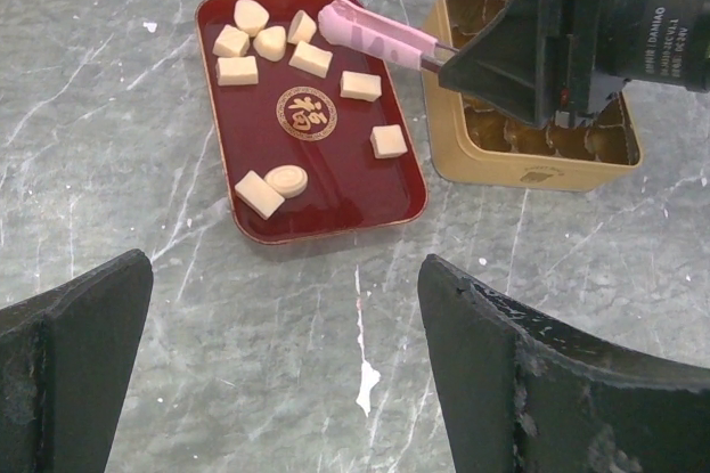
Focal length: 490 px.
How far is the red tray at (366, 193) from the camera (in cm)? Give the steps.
Physical size ≈ 16.7 cm
Edges: (215, 127), (393, 93)
Size in the image = √((393 − 215)² + (127 − 93)²) = 181 px
Depth = focal length × physical size ÷ size in the image = 490 × 16.7 ÷ 181 = 45.2 cm
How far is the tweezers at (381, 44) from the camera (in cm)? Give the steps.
Physical size ≈ 2.6 cm
Edges: (376, 57), (392, 21)
Size in the image = √((392 − 376)² + (57 − 21)²) = 39 px
Depth = focal length × physical size ÷ size in the image = 490 × 2.6 ÷ 39 = 32.7 cm
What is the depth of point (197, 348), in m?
0.356
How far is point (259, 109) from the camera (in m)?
0.434
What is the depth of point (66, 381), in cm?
9.5
